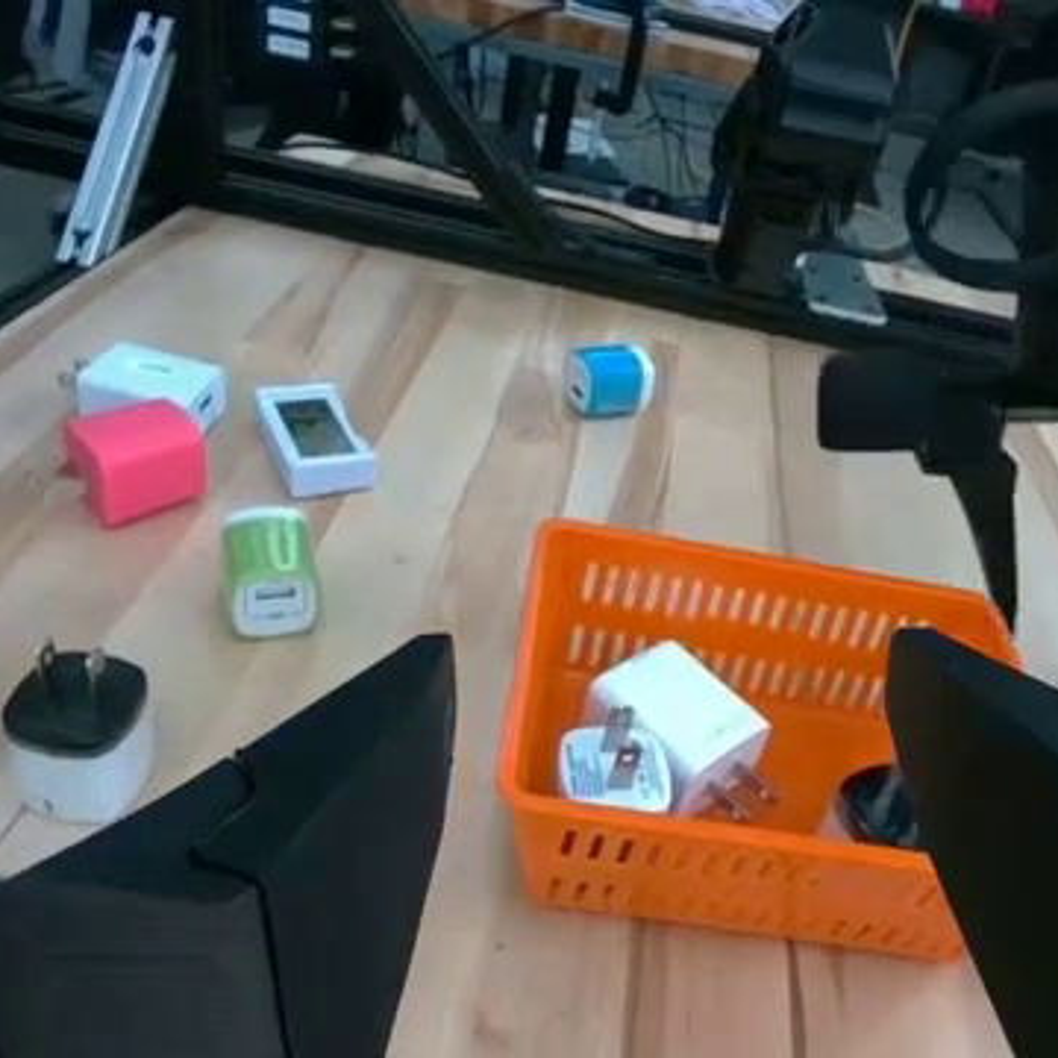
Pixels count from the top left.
**If the robot collected items in top-down order as shown in the photo, which of the pink block at pixel (133, 462) or the round black-topped plug would be collected earlier?**
the pink block

**Someone behind the camera is looking at the white blocky plug adapter. Which way should they turn their head to see the green-and-white charger, right or left?**
left

**Is the pink block at pixel (133, 462) closer to the image's left edge than to its right edge?**
yes

**The pink block at pixel (133, 462) should sit in the middle of the final image. Adding canvas is not allowed, only trimming: which side, left or right?**
right

**Suppose a robot must pull the green-and-white charger, not push it, so it ends up further off-centre in the image. Which side of the green-and-white charger should the gripper hold, left or right?**
left

**A person facing toward the camera: which side of the round black-topped plug is the white blocky plug adapter on for them, left or right?**
left

